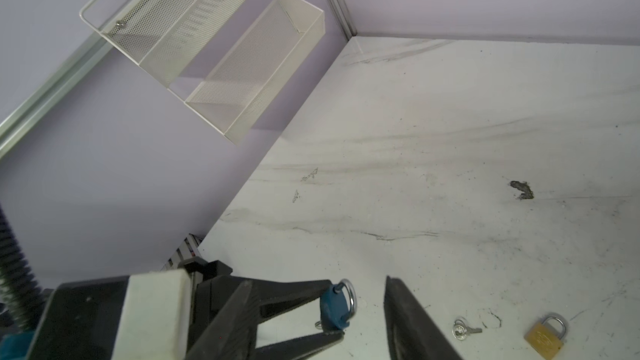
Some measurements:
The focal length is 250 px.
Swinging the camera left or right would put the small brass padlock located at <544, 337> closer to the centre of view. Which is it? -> Right.
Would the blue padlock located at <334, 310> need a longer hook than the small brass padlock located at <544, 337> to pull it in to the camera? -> No.
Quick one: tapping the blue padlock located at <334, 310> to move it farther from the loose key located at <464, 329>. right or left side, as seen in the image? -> Right.
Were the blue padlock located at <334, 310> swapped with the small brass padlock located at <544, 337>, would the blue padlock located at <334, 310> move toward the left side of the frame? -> No.
